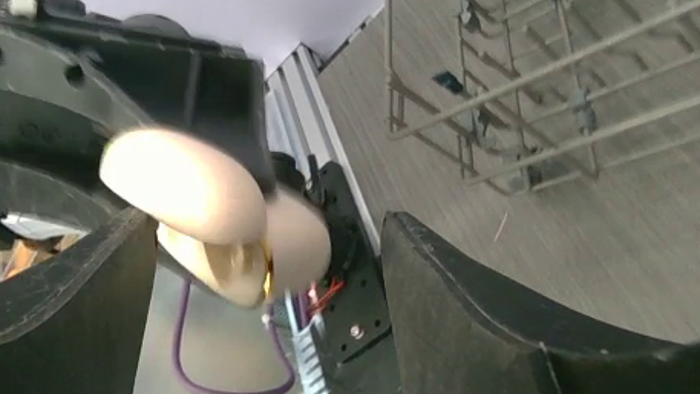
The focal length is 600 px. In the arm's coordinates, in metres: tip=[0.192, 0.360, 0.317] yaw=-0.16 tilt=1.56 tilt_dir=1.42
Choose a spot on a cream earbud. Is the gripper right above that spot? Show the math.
Cream earbud: at (175, 177)
Going straight down, the gripper lands at: (266, 222)
Gap right in the picture ≈ -0.004 m
Gap up in the picture ≈ 0.004 m
Picture right, in the arm's axes = (cos(yaw), sin(yaw)) = (cos(-0.16), sin(-0.16)) = (0.987, -0.159)
Picture up, in the arm's axes = (-sin(yaw), cos(yaw)) = (0.159, 0.987)
Move = gap right * picture right + gap up * picture up = -0.004 * (0.987, -0.159) + 0.004 * (0.159, 0.987) = (-0.003, 0.005) m
New position = tip + move = (0.192, 0.360) + (-0.003, 0.005) = (0.189, 0.365) m
Length of the move = sqrt((-0.003)^2 + 0.005^2) = 0.006 m
Lined up (within 0.02 m)? 0.006 < 0.02, so yes
